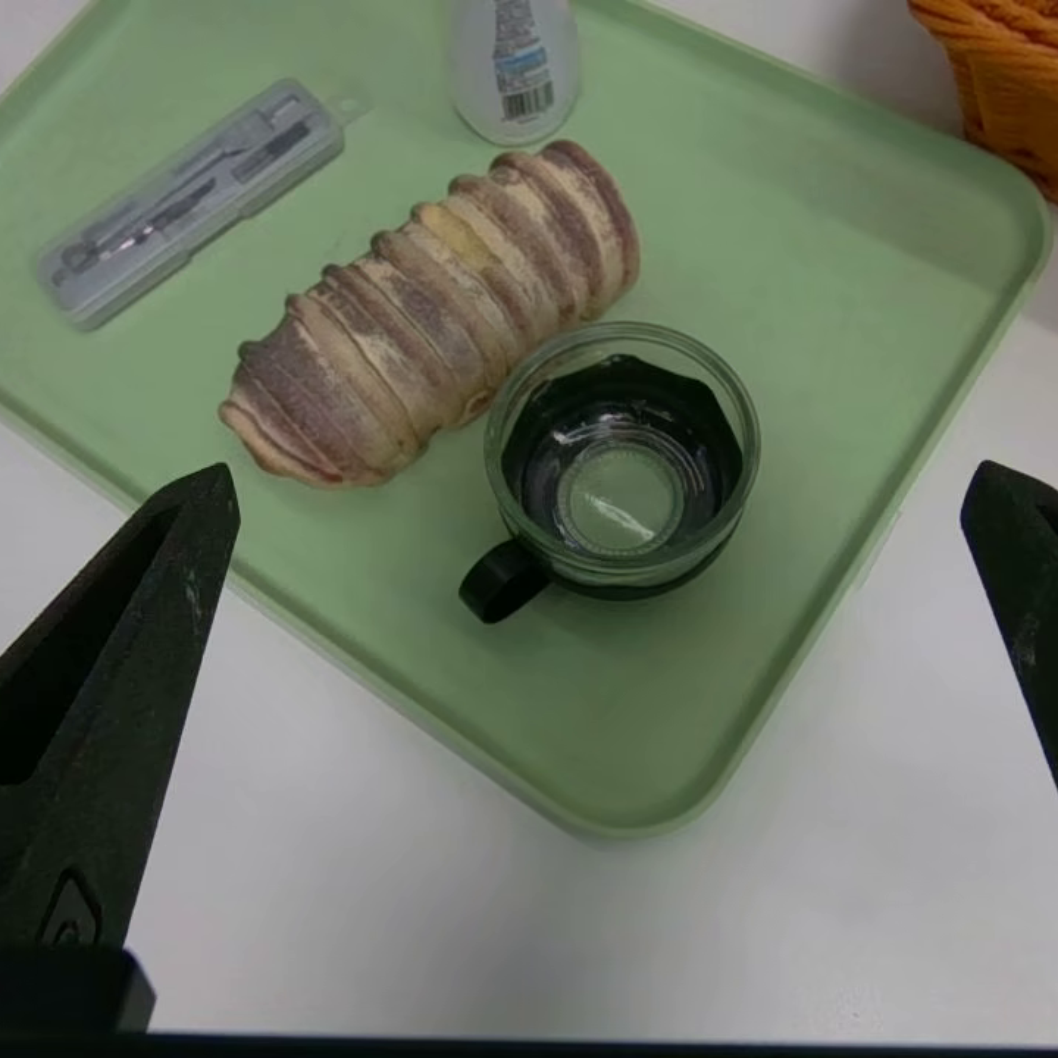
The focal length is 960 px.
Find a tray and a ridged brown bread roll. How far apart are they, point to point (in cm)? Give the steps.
Tray: at (842, 232), depth: about 33.4 cm
Ridged brown bread roll: at (385, 357), depth: about 29.2 cm
Difference across the image: about 16.3 cm
Depth difference = 33.4 - 29.2 = 4.2 cm
Total distance = sqrt(difference across the image^2 + depth difference^2) = sqrt(16.3^2 + 4.2^2) = 16.8 cm
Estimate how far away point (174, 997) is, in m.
0.281
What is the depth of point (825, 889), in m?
0.270
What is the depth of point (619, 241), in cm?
30.9
